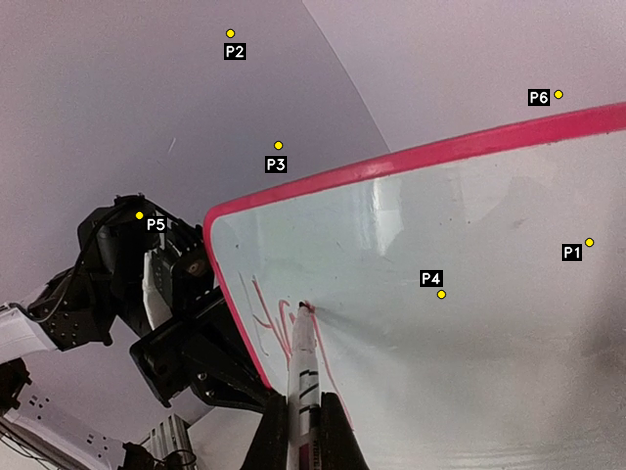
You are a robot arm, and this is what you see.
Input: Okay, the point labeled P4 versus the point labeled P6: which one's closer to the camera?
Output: The point labeled P4, it seems.
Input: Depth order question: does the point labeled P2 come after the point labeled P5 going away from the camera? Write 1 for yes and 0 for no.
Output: 1
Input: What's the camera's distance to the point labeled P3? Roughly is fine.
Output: The depth is 646 millimetres.
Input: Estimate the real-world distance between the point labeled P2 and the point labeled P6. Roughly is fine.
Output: My estimate is 565 millimetres.
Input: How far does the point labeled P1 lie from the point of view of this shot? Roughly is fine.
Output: Close to 65 millimetres.
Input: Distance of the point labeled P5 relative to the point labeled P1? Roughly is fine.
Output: Just about 278 millimetres.
